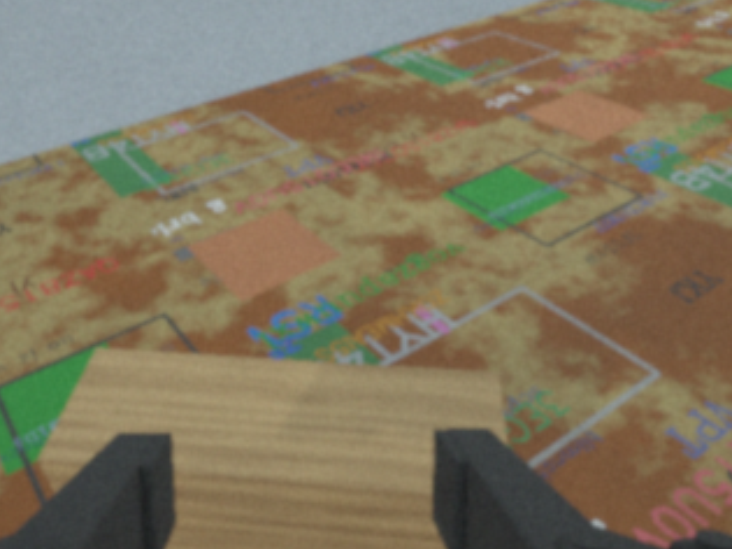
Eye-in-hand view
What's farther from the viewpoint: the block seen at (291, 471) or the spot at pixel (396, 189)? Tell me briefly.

The spot at pixel (396, 189) is further away.

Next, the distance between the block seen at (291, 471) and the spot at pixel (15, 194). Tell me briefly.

About 0.344 m apart.

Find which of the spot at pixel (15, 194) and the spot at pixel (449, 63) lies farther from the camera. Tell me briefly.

The more distant is the spot at pixel (449, 63).

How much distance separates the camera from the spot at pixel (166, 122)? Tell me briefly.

Somewhere near 0.498 m.

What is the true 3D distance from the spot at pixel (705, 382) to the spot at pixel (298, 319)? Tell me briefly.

Approximately 0.184 m.

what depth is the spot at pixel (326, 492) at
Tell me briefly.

Its depth is about 0.162 m.

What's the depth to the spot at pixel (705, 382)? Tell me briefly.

Close to 0.288 m.

